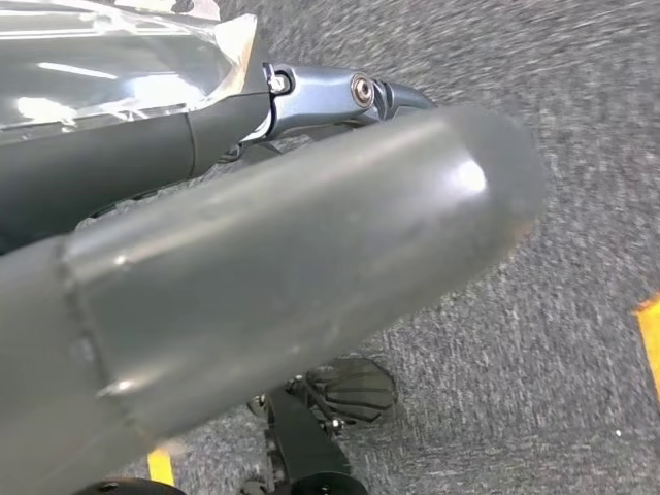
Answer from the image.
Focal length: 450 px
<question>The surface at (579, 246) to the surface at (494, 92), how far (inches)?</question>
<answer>Approximately 4.6in.</answer>
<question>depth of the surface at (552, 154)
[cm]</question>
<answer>That's 29.1cm.</answer>
